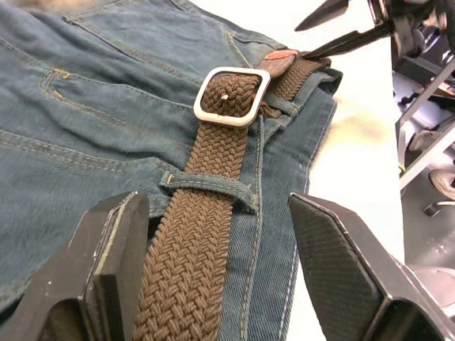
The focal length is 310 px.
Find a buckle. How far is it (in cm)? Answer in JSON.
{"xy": [243, 122], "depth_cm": 19.9}
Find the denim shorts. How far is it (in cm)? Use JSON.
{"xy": [70, 103], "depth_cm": 22.1}
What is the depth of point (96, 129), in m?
0.209
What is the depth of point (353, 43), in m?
0.279
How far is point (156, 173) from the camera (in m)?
0.185
